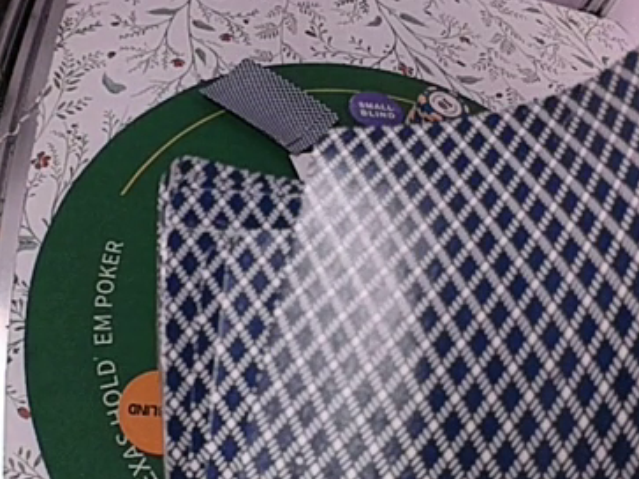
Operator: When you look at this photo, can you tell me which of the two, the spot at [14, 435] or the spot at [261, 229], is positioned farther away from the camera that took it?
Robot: Looks like the spot at [14, 435].
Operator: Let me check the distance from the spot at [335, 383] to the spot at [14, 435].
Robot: roughly 293 mm
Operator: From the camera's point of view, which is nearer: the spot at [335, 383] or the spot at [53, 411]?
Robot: It looks like the spot at [335, 383] is nearer.
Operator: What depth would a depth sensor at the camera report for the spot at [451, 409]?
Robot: The depth is 59 mm.
